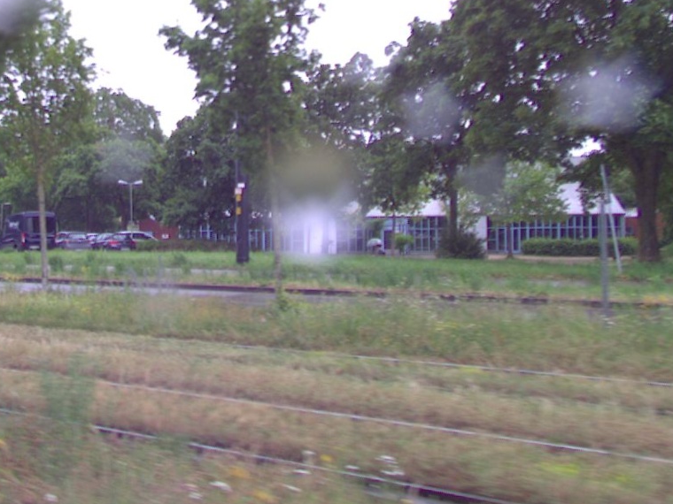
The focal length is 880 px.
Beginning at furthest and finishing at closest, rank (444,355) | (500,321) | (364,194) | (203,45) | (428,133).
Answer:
(364,194)
(428,133)
(203,45)
(500,321)
(444,355)

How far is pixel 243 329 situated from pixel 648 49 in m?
17.1

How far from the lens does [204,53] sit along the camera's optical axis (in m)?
14.1

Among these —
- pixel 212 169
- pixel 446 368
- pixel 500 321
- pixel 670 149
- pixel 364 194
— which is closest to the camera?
pixel 446 368

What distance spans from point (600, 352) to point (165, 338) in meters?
5.52

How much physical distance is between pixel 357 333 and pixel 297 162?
3.96 m

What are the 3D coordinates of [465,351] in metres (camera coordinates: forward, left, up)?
(10.58, -1.40, -1.09)

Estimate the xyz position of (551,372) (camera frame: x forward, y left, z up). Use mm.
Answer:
(9597, -2098, -1178)

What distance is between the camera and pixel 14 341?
1117cm

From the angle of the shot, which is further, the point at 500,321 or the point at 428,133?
the point at 428,133

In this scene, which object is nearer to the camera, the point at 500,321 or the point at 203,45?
the point at 500,321

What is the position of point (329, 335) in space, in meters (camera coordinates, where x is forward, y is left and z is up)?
(11.70, 0.12, -1.05)

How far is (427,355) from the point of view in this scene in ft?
35.8

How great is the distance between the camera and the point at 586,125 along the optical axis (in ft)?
84.1

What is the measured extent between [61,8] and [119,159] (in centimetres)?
6075

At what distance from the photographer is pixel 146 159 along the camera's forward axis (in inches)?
2509

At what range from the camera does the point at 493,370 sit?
377 inches

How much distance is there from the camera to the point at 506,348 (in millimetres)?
10766

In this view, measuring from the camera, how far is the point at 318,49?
14.4m

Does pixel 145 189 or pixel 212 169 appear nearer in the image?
pixel 212 169

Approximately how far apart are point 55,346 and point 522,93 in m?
24.7

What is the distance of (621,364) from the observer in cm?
969

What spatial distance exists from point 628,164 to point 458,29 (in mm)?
6813
